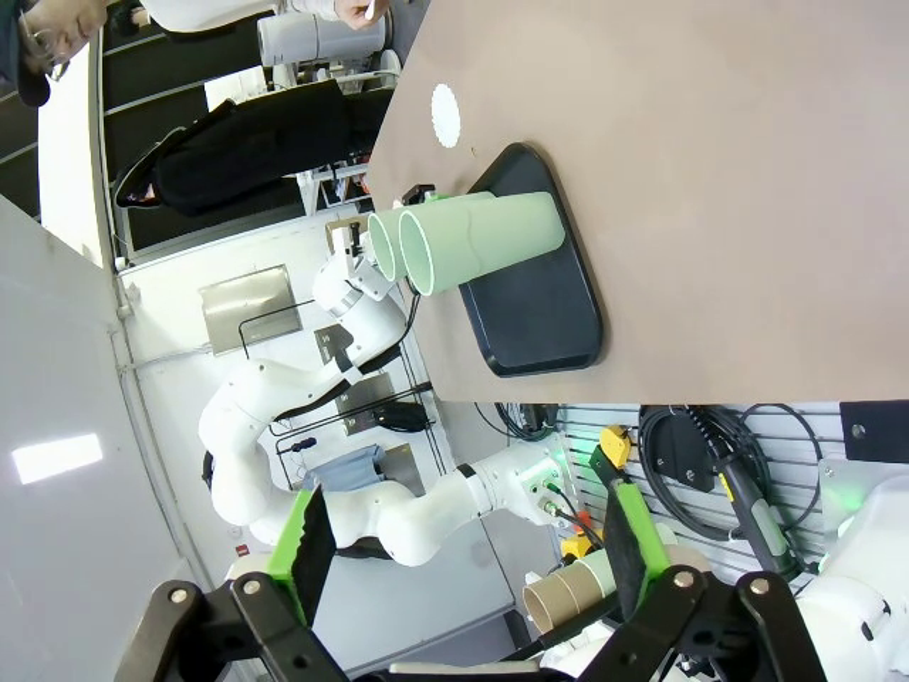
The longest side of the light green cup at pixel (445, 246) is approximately 17.0 cm.
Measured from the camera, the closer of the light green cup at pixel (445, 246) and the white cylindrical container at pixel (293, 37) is the light green cup.
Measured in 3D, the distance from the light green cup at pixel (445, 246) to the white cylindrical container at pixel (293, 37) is 289.6 cm.
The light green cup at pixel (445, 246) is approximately 7.0 cm in width.
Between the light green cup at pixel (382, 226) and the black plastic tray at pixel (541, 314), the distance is 22.1 cm.
